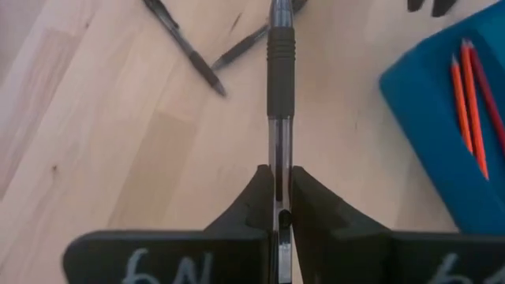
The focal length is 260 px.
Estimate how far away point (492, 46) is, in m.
0.315
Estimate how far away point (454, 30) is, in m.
0.261
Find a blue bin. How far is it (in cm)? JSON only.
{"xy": [416, 83], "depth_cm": 24.0}
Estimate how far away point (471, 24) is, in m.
0.275
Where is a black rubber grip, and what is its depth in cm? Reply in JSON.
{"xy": [281, 35], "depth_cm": 9.3}
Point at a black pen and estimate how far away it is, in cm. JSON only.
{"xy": [163, 14], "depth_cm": 26.7}
